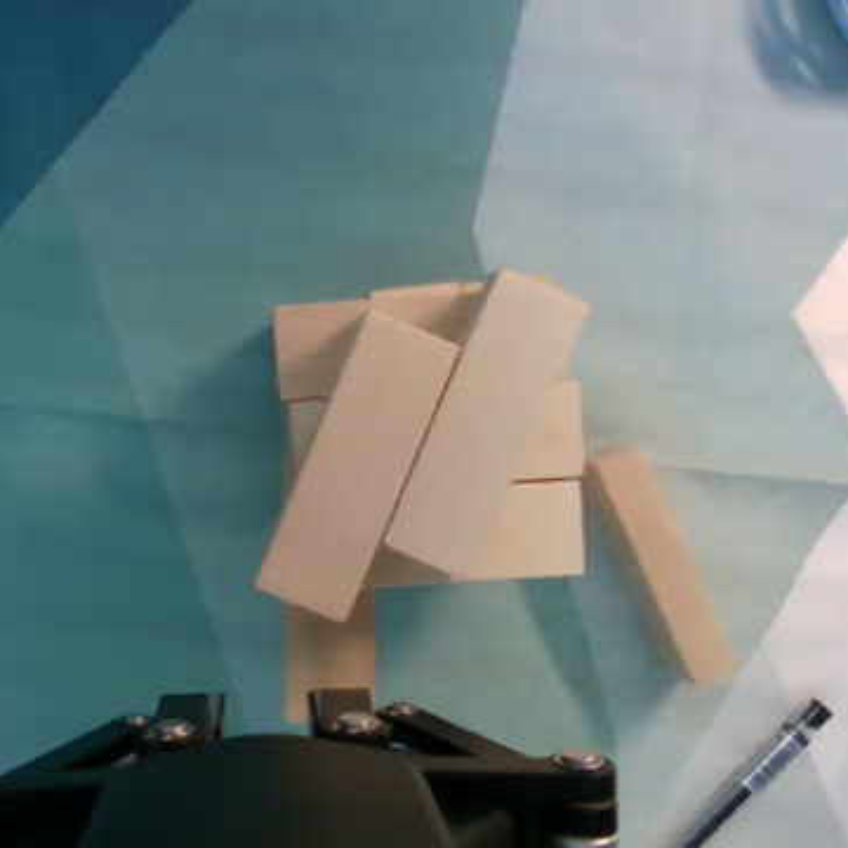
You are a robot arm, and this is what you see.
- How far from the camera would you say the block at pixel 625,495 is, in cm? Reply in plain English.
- The camera sees the block at pixel 625,495 at a depth of 32.9 centimeters.
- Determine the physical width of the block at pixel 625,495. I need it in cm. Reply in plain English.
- Edge to edge, the block at pixel 625,495 spans 2.1 centimeters.
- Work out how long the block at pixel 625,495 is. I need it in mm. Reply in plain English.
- The overall length of the block at pixel 625,495 works out to 77 millimeters.
